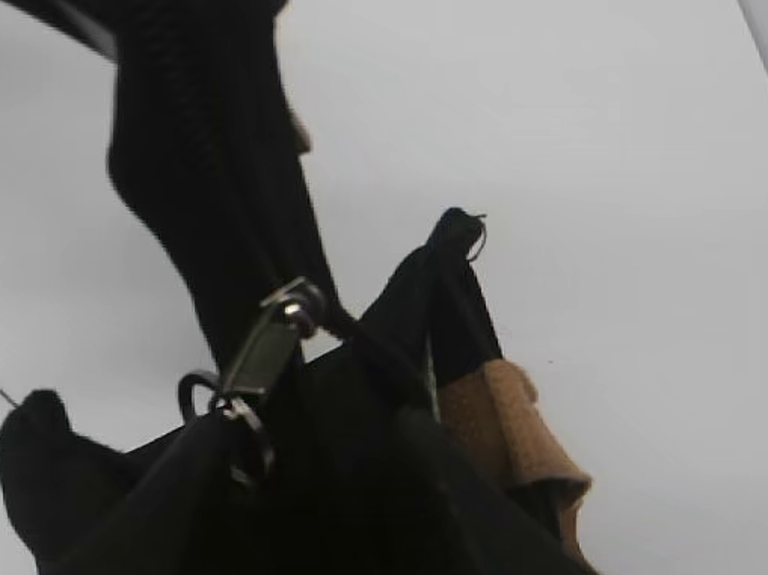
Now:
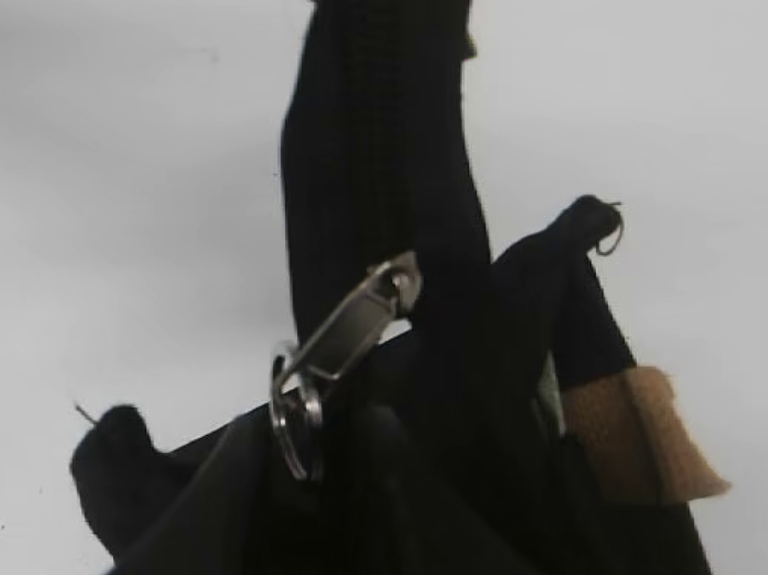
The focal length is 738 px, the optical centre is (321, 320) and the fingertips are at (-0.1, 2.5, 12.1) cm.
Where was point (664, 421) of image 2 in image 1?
[514, 409]
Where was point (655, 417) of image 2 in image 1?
[506, 405]
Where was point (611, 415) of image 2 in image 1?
[476, 407]
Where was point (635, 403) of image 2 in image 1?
[492, 394]
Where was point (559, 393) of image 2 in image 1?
[436, 390]
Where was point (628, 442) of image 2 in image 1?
[489, 431]
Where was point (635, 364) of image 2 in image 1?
[499, 358]
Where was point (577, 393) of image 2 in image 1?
[450, 389]
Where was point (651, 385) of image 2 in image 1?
[503, 376]
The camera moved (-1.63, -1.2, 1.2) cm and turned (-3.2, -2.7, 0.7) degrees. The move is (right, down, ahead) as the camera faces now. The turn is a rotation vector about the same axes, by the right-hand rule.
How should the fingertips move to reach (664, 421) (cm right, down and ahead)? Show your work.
In image 1: (514, 409)
Lens distortion: small
Corrected for the turn = (514, 409) rotated by (3.2, 2.7, -0.7) degrees = (551, 366)
Shift in x = 551 - 664 = -113 px
Pixels from centre = 551 - 321 = 230 px
Depth = (focal length × move right - pixels from centre × move ahead) / shift = (738 × (-1.63) - 230 × 1.2) / (-113) = (-1202.94 - 276) / (-113) = -1478.94 / (-113) = 13.1 cm
Right of the camera = (x - centre x) × depth / focal length = (664 - 321) × 13.1 / 738 = 6.1 cm
Down from the camera = (y - centre y) × depth / focal length = (421 - 320) × 13.1 / 738 = 1.8 cm
From the fingertips = (right, down, depth) - fingertips = (6.1, 1.8, 13.1) - (-0.1, 2.5, 12.1) = (6.2, -0.7, 1.0) cm
Between the fingers? no
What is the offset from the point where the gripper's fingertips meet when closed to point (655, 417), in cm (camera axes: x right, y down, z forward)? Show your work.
In image 1: (506, 405)
Lens distortion: small
Corrected for the turn = (506, 405) rotated by (3.2, 2.7, -0.7) degrees = (543, 362)
Shift in x = 543 - 655 = -112 px
Pixels from centre = 543 - 321 = 222 px
Depth = (focal length × move right - pixels from centre × move ahead) / shift = (738 × (-1.63) - 222 × 1.2) / (-112) = (-1202.94 - 266.4) / (-112) = -1469.34 / (-112) = 13.1 cm
Right of the camera = (x - centre x) × depth / focal length = (655 - 321) × 13.1 / 738 = 5.9 cm
Down from the camera = (y - centre y) × depth / focal length = (417 - 320) × 13.1 / 738 = 1.7 cm
From the fingertips = (right, down, depth) - fingertips = (5.9, 1.7, 13.1) - (-0.1, 2.5, 12.1) = (6.0, -0.8, 1.0) cm
Between the fingers? no
